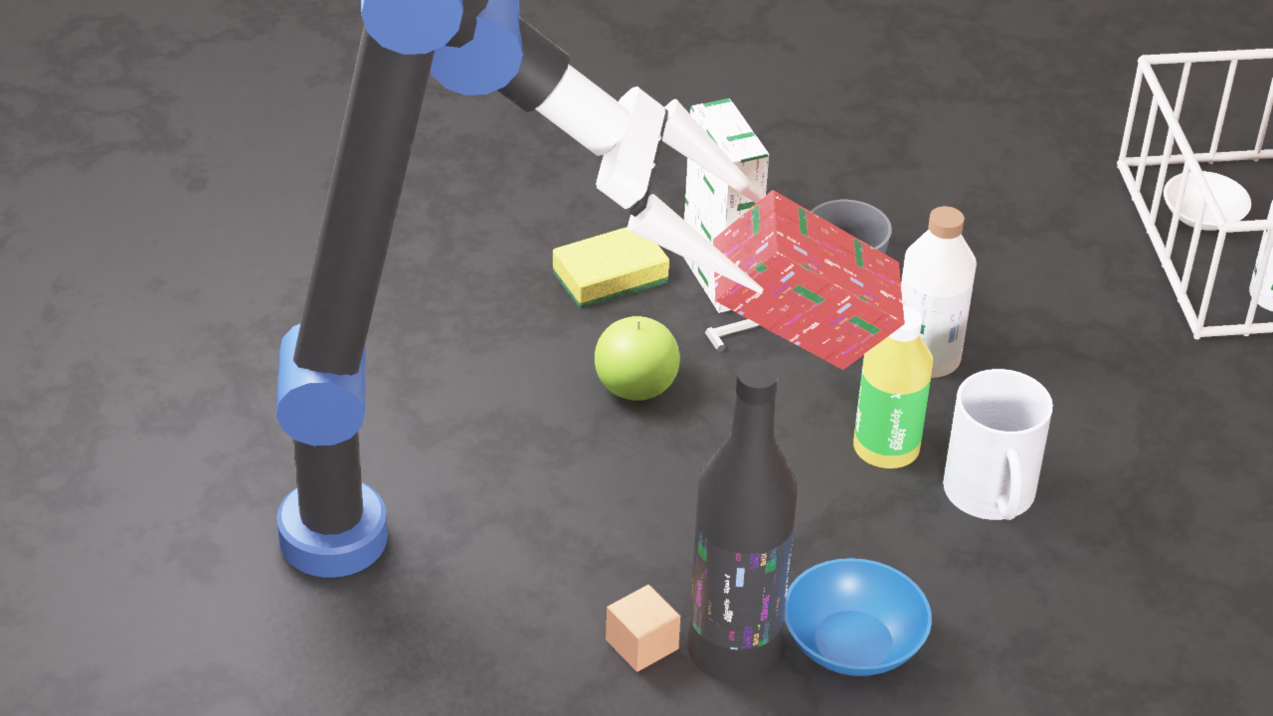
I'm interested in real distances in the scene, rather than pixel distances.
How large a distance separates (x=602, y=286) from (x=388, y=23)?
652mm

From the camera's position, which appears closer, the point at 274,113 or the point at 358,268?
the point at 358,268

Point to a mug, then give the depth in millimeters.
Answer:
[997,444], 2062 millimeters

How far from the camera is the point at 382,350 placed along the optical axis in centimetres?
225.9

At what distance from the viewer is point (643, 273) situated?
7.608 feet

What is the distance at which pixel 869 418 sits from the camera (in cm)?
213.6

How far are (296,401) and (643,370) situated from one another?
1.225 feet

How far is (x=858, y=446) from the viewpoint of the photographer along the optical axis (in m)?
2.17

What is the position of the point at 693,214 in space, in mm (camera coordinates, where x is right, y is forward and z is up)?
(54, 2315, 135)

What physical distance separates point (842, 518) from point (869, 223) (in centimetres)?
32.0

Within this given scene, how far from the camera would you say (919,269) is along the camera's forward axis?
7.163 feet

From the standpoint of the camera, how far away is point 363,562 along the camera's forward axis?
6.708ft

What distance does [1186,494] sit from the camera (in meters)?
2.15

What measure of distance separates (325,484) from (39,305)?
0.45 m

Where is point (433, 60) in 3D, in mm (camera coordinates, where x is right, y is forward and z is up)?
(-146, 1769, 214)

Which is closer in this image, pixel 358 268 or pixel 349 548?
pixel 358 268

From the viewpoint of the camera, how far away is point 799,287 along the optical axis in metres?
1.87

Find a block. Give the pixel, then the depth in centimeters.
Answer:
[642,627], 196.0 centimeters

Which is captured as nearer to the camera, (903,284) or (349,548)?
(349,548)
